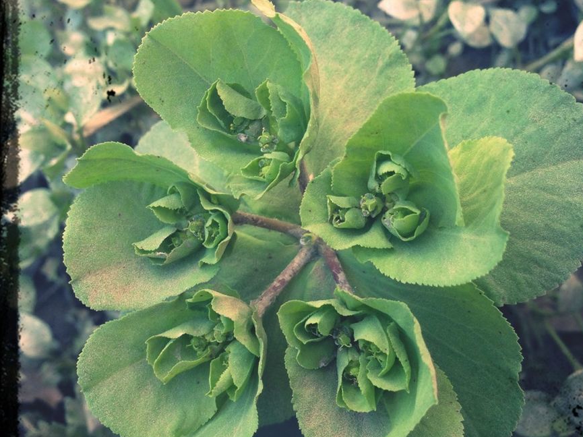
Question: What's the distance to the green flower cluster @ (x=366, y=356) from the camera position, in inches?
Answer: 5.2 in

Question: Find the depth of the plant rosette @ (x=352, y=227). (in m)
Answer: 0.131 m

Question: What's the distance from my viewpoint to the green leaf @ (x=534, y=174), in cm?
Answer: 14.1 cm

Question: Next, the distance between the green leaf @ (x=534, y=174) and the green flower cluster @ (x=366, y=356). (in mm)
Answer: 32 mm

